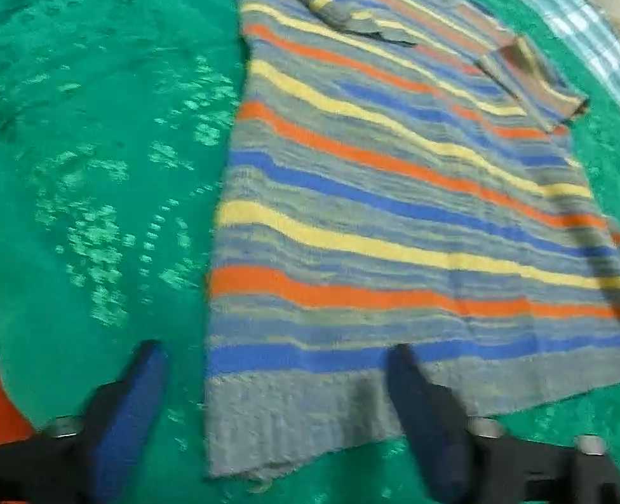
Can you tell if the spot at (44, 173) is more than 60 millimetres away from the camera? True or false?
True
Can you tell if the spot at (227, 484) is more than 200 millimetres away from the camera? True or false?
False
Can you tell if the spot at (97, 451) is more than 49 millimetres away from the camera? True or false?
True
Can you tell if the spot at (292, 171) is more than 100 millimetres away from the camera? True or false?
True
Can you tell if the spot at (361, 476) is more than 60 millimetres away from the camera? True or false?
True
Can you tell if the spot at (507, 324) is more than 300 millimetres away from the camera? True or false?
False
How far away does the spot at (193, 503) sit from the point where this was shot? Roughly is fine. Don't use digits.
One hundred six millimetres
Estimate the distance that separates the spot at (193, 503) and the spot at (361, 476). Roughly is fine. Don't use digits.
Sixty-one millimetres
